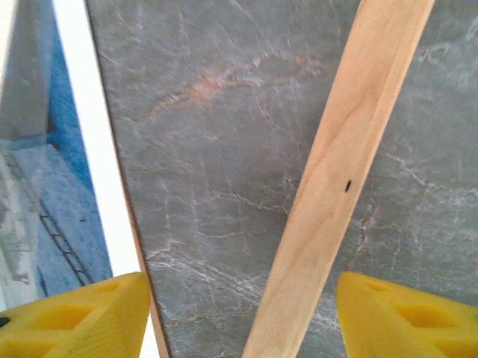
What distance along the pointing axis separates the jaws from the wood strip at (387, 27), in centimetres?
2.9cm.
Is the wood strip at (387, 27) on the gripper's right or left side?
Right.
